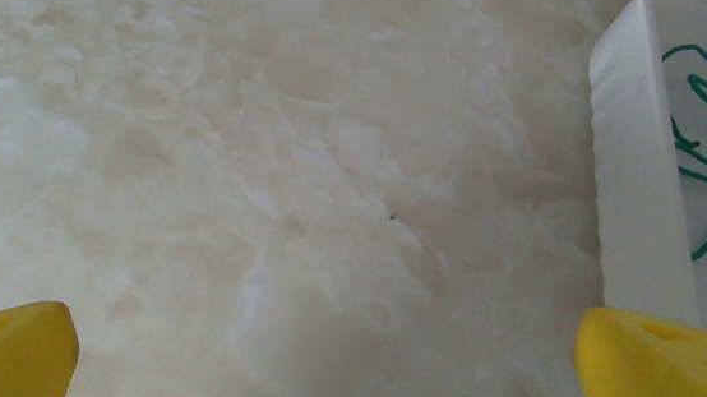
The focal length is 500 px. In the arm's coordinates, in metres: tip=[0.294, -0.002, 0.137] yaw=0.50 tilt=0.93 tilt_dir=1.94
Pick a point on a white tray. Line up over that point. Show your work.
White tray: at (684, 3)
Where the gripper would land: (271, 367)
Gap right in the picture ≈ 0.217 m
Gap up in the picture ≈ 0.187 m
Picture right, in the arm's axes = (cos(yaw), sin(yaw)) = (cos(0.50), sin(0.50)) = (0.878, 0.479)
Picture up, in the arm's axes = (-sin(yaw), cos(yaw)) = (-0.479, 0.878)
Move = gap right × picture right + gap up × picture up = 0.217 × (0.878, 0.479) + 0.187 × (-0.479, 0.878) = (0.101, 0.268) m
New position = tip + move = (0.294, -0.002) + (0.101, 0.268) = (0.395, 0.266) m
Distance to move = √(0.101² + 0.268²) = 0.286 m
Lined up to begin with (within 0.02 m)? 0.286 ≥ 0.02, so no
